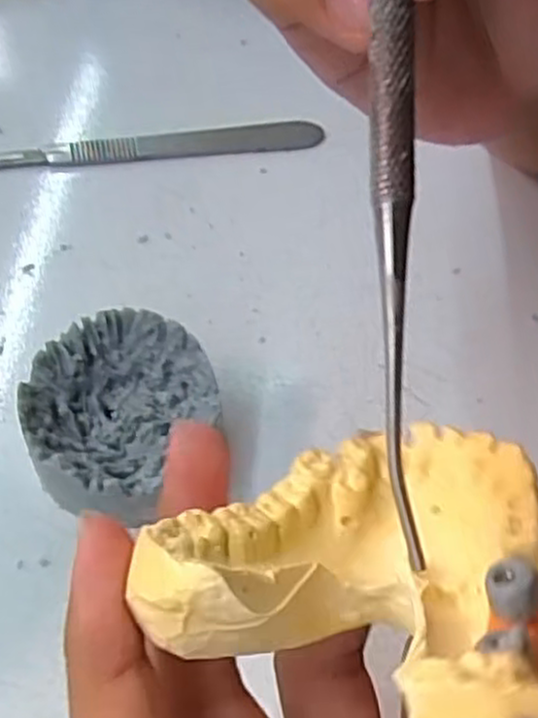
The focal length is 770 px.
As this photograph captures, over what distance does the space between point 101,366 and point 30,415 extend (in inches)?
1.03

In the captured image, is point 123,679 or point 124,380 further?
point 124,380

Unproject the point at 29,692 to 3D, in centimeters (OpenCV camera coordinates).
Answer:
(-5.7, 8.0, 18.0)

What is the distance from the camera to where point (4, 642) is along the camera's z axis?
18.5 centimetres

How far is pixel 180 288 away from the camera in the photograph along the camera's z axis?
0.25 metres

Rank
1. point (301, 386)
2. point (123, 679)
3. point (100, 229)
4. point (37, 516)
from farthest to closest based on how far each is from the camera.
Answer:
1. point (100, 229)
2. point (301, 386)
3. point (37, 516)
4. point (123, 679)

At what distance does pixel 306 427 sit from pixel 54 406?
0.07 metres

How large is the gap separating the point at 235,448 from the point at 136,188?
0.11 m

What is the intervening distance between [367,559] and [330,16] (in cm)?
8.4

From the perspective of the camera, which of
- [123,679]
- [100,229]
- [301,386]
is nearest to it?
[123,679]

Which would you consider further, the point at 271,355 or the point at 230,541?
the point at 271,355

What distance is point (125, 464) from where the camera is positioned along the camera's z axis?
205 mm

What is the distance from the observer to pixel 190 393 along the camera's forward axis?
0.21m

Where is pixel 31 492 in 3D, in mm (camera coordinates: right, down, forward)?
(-65, 36, 206)

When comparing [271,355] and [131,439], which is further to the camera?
[271,355]

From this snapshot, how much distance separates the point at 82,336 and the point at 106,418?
0.02 metres

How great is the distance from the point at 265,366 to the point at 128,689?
135 mm

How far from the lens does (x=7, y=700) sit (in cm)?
17.9

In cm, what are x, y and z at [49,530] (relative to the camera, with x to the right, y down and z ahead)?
(-5.8, 4.6, 20.1)

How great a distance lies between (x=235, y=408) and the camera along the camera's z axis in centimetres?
22.6

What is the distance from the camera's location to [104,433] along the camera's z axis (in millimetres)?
207

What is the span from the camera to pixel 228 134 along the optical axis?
288 millimetres

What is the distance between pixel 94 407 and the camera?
0.687 ft
